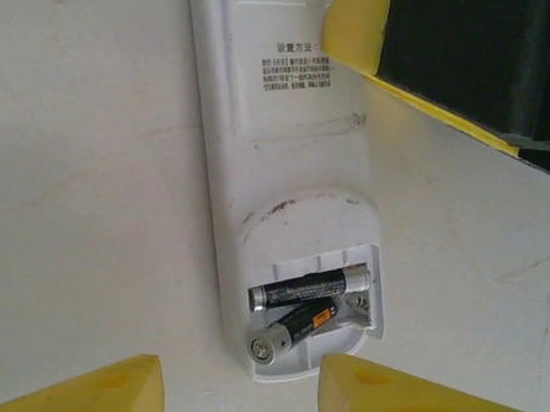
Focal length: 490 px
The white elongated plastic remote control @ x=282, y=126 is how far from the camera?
About 0.148 m.

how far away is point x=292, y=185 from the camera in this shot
Maybe 0.150 m.

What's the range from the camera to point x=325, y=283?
Around 0.157 m.

